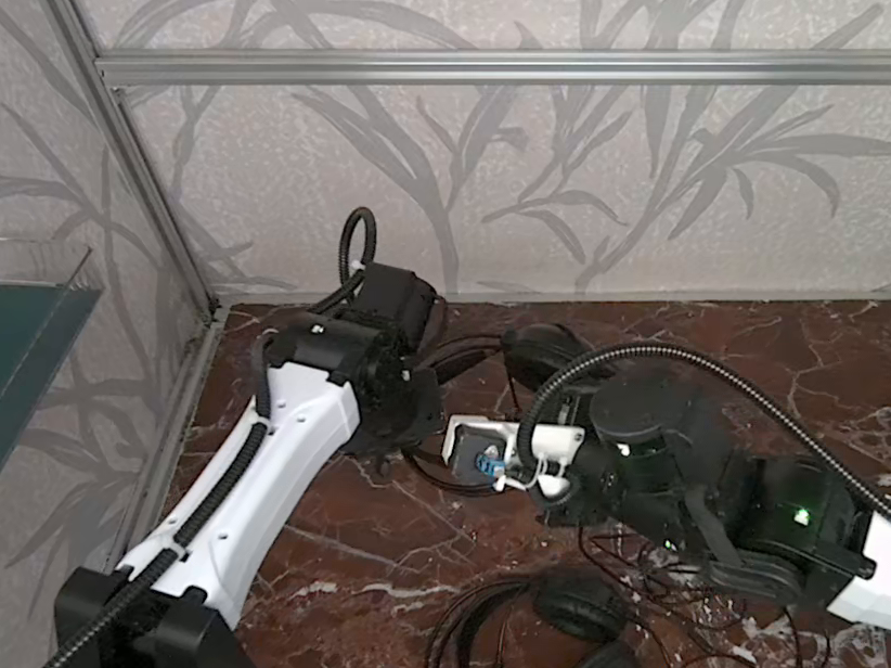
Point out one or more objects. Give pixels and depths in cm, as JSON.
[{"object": "aluminium frame crossbar", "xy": [120, 72], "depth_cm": 95.6}]
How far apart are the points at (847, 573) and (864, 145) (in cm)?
81.2
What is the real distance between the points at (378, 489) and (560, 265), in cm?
44.6
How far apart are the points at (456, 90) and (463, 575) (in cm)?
60.1
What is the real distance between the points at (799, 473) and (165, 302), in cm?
103.3
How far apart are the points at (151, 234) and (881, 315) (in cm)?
108.8
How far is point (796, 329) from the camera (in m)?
1.211
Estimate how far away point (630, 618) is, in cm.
85.2
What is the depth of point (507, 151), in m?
1.084
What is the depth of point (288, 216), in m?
1.154
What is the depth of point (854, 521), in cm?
45.7
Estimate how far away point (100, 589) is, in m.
0.443
